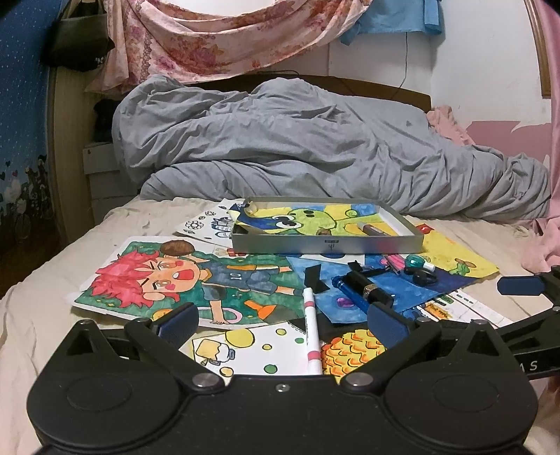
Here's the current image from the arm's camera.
the spot at pixel (357, 173) depth:
66.8 centimetres
nearer the camera, the spot at pixel (354, 431) or the spot at pixel (73, 201):
the spot at pixel (354, 431)
nearer the camera, the spot at pixel (451, 84) or the spot at pixel (116, 163):
the spot at pixel (116, 163)
the spot at pixel (129, 59) depth value:
87.5 centimetres
range to the spot at pixel (300, 263):
41.8 centimetres
est. distance the spot at pixel (73, 201) to the spot at pixel (451, 84):
213.2 centimetres
estimated 3D distance, the spot at pixel (116, 163) to the spot at pixel (354, 431):
126.2 centimetres
dist the spot at pixel (129, 59) to the spot at pixel (357, 173):
119.9 centimetres
